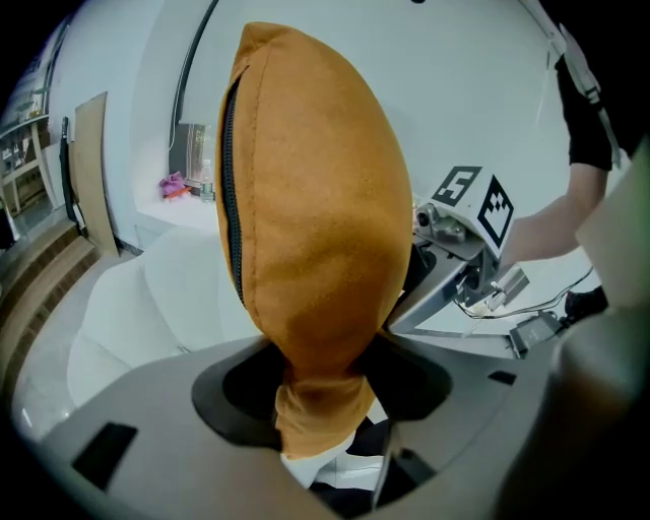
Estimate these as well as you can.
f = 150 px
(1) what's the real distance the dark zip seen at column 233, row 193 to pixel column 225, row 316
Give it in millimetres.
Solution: 485 millimetres
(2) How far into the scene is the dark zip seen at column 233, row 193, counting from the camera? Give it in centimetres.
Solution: 5 centimetres
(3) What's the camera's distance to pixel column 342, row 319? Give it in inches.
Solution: 3 inches
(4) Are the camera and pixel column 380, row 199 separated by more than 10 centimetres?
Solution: No
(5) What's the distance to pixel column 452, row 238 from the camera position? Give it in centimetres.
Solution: 13 centimetres
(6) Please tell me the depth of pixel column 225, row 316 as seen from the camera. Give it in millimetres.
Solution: 406 millimetres
